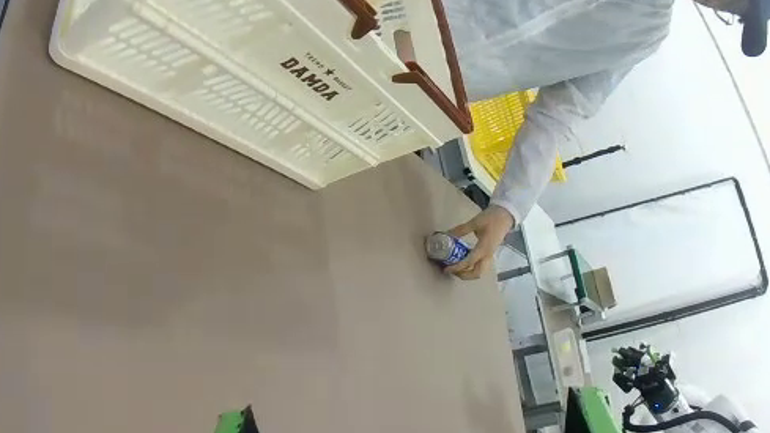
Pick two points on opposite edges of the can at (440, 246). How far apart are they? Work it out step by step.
Physical size ≈ 7.0 cm
Endpoints: (426, 239), (462, 258)
Size in the image = √((462 − 426)² + (258 − 239)²) = 41 px
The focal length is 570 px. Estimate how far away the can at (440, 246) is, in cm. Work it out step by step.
Depth = focal length × physical size ÷ size in the image = 570 × 7.0 ÷ 41 = 97.3 cm
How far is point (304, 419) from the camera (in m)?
0.55
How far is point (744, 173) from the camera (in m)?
3.19
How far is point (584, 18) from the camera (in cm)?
90.1
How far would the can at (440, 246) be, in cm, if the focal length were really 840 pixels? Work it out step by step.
Depth = focal length × physical size ÷ size in the image = 840 × 7.0 ÷ 41 = 143.4 cm
